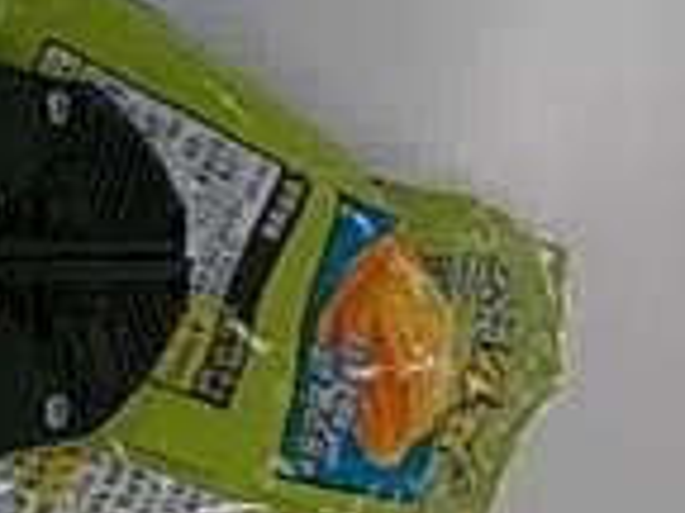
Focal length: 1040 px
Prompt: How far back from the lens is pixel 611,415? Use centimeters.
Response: That's 36.2 cm.

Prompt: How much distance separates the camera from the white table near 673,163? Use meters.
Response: It's about 0.374 m away.

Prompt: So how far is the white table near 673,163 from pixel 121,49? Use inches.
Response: It comes to 8.8 in.

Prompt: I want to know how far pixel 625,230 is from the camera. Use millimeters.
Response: 362 mm or so.

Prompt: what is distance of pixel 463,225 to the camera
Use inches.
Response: Somewhere near 11.6 in.

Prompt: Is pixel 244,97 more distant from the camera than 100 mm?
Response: yes

